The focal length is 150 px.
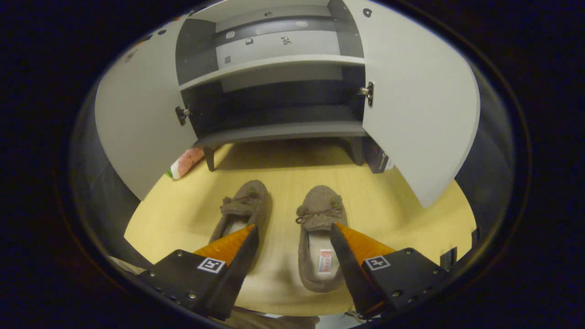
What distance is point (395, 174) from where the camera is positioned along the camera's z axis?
0.365 m

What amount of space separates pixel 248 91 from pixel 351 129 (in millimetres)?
477

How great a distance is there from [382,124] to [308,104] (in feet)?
1.281

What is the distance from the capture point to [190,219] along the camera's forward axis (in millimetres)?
284

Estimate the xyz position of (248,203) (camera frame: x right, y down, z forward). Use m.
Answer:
(-0.079, 0.071, 0.244)

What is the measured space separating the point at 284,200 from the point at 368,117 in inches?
11.47

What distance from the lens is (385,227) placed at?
0.242 meters

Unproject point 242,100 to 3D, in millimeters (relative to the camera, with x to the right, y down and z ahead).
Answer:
(-224, -339, 558)

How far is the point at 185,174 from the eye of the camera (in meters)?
0.429

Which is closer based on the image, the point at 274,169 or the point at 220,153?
the point at 274,169

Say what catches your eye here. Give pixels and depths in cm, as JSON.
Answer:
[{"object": "floor", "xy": [192, 214], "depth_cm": 29.6}, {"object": "shoe cabinet", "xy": [274, 130], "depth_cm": 36.2}]

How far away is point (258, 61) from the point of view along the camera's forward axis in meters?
0.223

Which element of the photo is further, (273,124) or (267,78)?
(267,78)

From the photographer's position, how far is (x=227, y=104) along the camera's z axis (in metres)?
0.523

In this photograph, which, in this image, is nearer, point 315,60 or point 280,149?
point 315,60

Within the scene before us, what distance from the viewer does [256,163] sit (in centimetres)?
44.9

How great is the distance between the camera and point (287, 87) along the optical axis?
0.536 meters

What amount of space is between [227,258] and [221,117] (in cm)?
54.8
